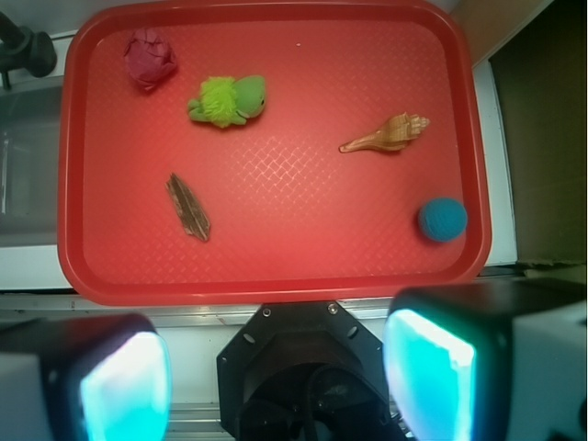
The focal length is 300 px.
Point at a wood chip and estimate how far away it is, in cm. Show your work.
Location: (188, 208)
Edges: (171, 174), (205, 241)
Span in the image = sqrt((205 - 171)^2 + (241 - 174)^2) = 75 px
True span ≈ 7.1 cm
Depth = focal length * true span / span in the image = 300 * 7.1 / 75 = 28.4 cm
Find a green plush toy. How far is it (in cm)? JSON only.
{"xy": [228, 100], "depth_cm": 25.8}
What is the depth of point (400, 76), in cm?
29.5
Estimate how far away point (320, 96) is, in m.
0.292
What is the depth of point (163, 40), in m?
0.268
